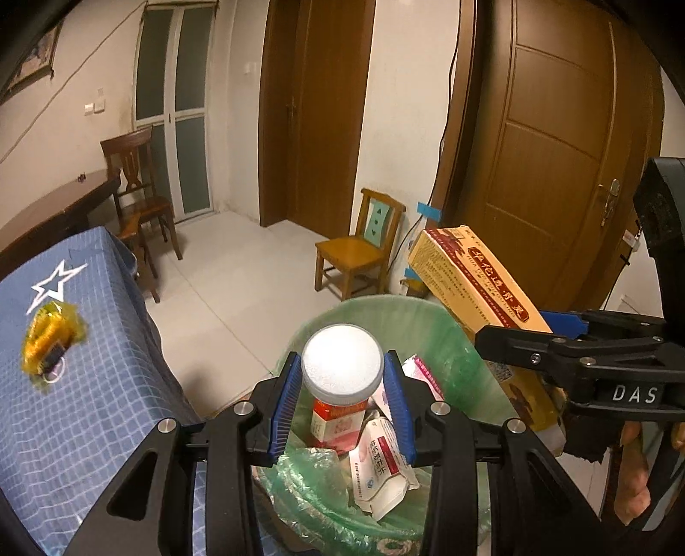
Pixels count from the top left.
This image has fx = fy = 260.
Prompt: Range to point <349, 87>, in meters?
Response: Maybe 1.164 meters.

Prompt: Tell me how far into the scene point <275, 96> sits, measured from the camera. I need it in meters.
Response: It's about 1.409 meters away.

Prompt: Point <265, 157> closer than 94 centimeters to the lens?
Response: No

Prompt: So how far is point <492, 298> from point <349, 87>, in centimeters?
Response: 156.9 centimeters

